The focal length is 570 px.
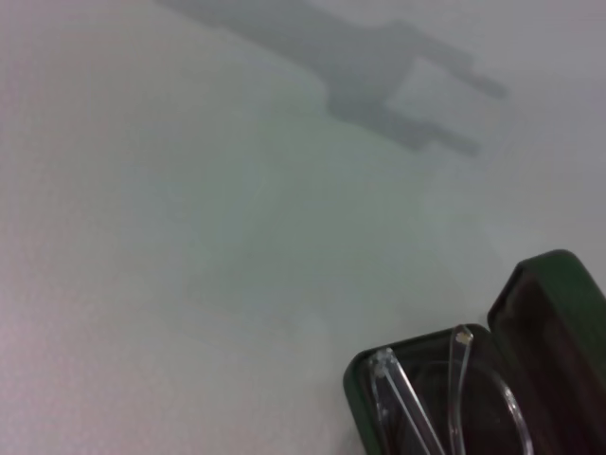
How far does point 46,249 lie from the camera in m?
0.236

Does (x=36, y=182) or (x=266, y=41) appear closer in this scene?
(x=36, y=182)

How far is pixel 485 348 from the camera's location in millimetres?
226

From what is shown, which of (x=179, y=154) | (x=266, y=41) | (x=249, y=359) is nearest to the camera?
(x=249, y=359)

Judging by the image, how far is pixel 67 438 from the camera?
0.200 meters

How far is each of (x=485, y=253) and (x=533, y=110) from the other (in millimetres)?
122

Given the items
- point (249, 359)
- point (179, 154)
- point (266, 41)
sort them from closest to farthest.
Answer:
point (249, 359) < point (179, 154) < point (266, 41)

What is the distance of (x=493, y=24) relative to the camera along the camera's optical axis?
15.68 inches

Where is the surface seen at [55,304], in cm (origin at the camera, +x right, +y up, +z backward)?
(-9.8, -2.9, -22.4)

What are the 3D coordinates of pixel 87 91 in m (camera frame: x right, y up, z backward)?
(-0.110, 0.068, -0.287)

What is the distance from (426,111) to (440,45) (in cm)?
6.5

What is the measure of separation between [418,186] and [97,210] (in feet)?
0.523

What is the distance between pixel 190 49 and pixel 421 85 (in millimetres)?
137

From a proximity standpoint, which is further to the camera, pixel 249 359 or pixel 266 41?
pixel 266 41

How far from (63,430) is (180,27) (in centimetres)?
22.5

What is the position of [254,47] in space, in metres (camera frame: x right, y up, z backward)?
(-0.032, 0.105, -0.333)

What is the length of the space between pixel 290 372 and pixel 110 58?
0.191 m

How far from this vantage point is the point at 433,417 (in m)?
0.211

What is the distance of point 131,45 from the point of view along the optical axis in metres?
0.312

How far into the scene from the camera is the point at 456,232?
0.951 feet

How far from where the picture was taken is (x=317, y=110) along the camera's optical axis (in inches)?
12.46

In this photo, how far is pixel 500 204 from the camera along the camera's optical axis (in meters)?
0.308

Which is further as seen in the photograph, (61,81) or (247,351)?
(61,81)
